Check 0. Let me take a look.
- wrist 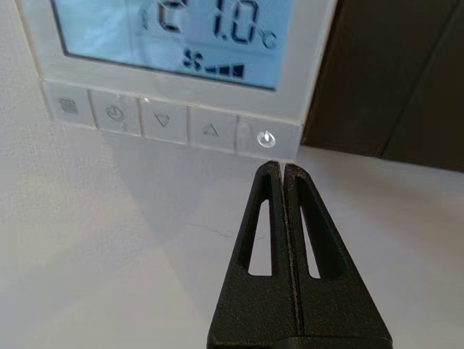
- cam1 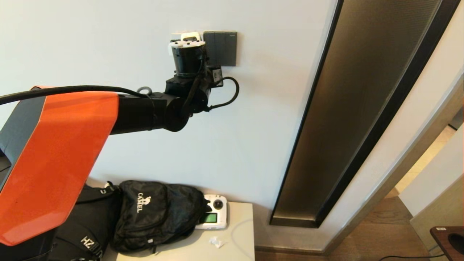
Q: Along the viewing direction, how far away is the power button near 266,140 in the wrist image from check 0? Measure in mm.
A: 111
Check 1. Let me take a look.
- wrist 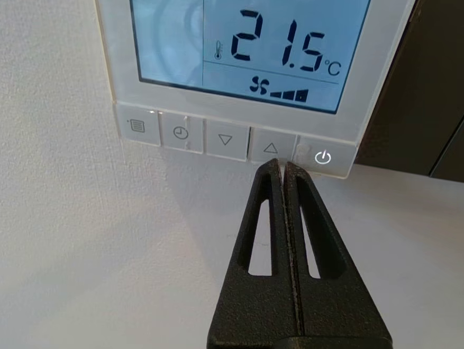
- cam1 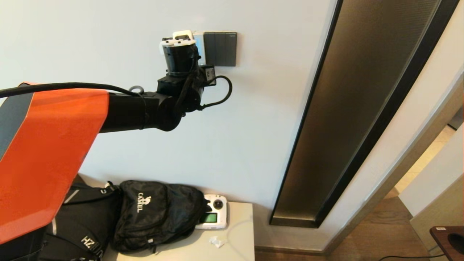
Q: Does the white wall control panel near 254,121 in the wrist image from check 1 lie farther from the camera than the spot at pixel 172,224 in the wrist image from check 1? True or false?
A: False
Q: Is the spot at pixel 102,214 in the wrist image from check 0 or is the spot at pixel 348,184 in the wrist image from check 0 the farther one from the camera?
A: spot at pixel 102,214 in the wrist image from check 0
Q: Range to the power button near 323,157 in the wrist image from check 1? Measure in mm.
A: 115
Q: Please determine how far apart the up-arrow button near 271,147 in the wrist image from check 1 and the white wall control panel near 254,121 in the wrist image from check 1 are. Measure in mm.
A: 11
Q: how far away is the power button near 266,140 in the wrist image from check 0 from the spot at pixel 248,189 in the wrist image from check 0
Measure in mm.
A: 42
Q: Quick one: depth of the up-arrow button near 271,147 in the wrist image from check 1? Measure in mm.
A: 116
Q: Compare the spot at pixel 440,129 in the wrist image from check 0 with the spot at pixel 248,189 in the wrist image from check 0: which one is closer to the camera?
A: spot at pixel 440,129 in the wrist image from check 0
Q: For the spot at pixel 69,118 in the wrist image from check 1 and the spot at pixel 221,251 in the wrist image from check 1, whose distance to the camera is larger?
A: spot at pixel 221,251 in the wrist image from check 1
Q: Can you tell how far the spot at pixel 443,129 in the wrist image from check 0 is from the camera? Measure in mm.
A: 106
